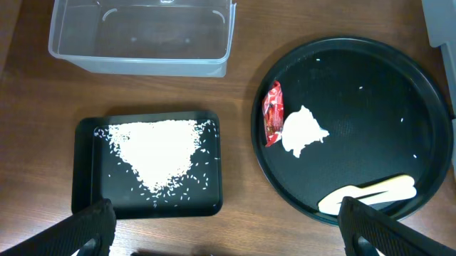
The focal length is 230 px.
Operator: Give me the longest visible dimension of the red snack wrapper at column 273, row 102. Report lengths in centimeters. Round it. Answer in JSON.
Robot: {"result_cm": 10}
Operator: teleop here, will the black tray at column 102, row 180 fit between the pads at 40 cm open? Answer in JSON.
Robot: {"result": true}
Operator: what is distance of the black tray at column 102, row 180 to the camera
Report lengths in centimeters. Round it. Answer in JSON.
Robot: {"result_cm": 44}
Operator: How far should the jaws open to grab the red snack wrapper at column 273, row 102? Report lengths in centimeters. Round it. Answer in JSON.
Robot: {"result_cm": 4}
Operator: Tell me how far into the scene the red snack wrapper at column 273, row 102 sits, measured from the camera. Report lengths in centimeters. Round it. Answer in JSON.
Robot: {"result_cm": 42}
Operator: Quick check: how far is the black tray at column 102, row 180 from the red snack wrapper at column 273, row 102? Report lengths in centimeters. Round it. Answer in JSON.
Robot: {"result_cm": 36}
